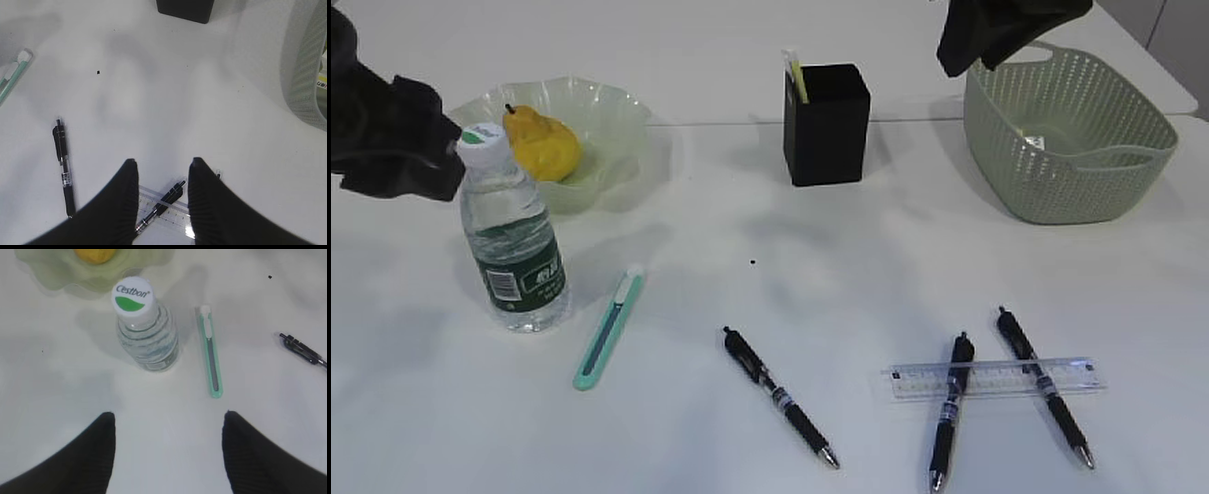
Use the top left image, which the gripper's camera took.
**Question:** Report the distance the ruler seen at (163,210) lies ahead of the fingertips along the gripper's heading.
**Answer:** I'd say 15.0 centimeters.

